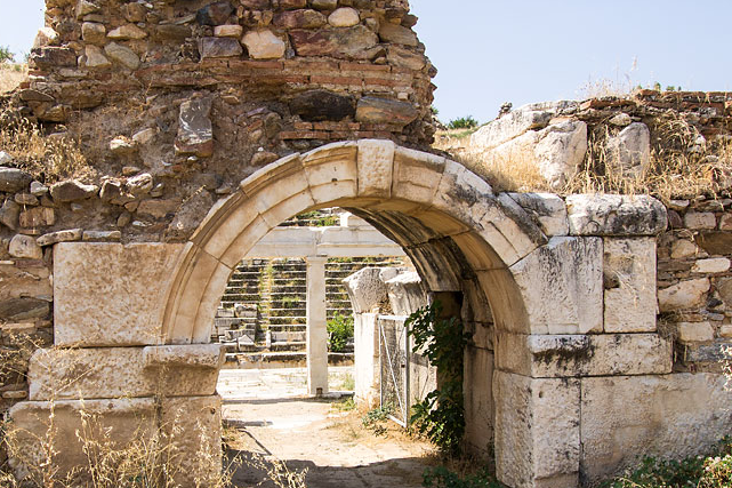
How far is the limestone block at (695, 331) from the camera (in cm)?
505.1
